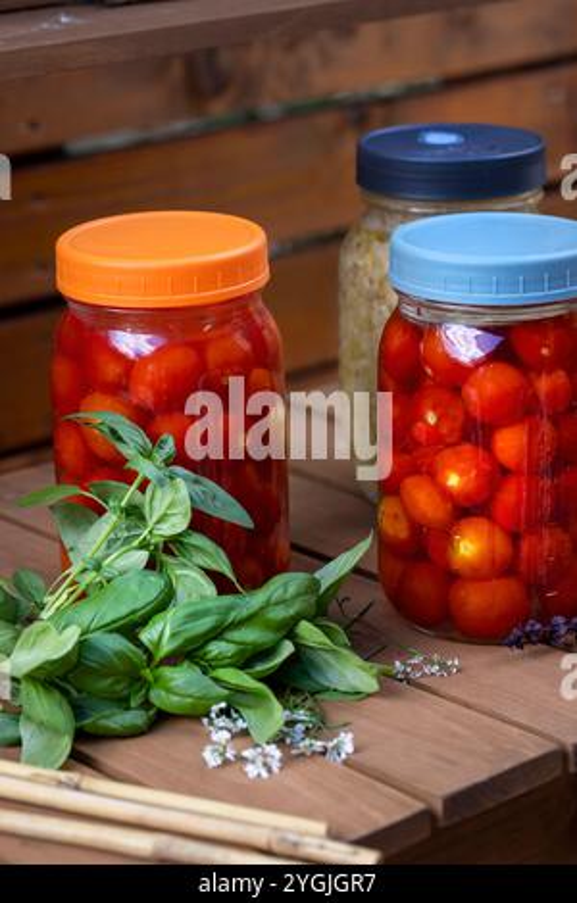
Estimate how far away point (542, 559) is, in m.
1.11
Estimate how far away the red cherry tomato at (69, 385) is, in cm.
112.7
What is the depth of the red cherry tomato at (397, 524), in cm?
112.7
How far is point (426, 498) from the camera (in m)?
1.11
